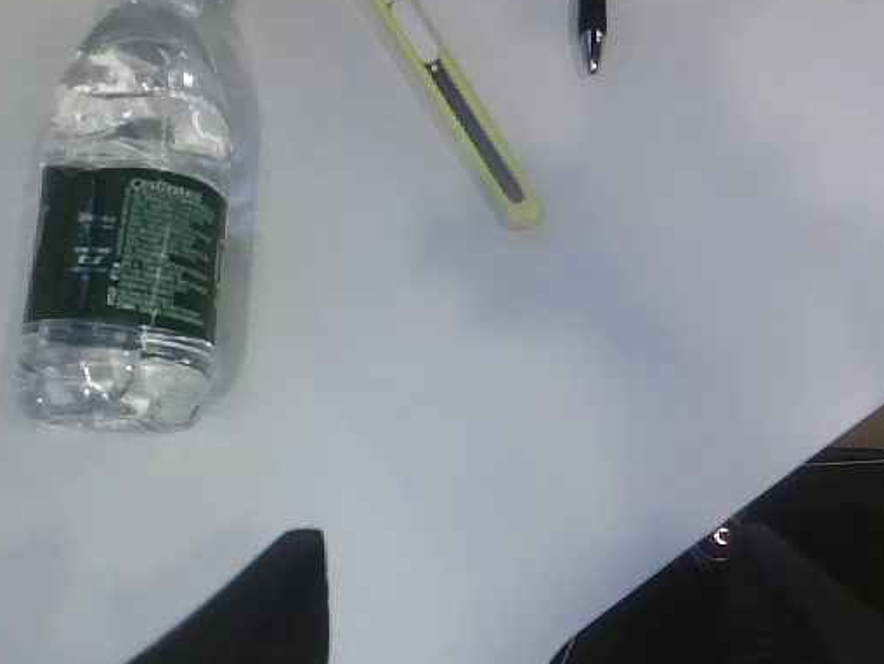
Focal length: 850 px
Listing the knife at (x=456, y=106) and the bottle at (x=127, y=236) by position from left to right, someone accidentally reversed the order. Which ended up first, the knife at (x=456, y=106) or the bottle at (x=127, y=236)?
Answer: The knife
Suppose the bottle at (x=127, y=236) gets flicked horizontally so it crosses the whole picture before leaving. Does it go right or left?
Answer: Right
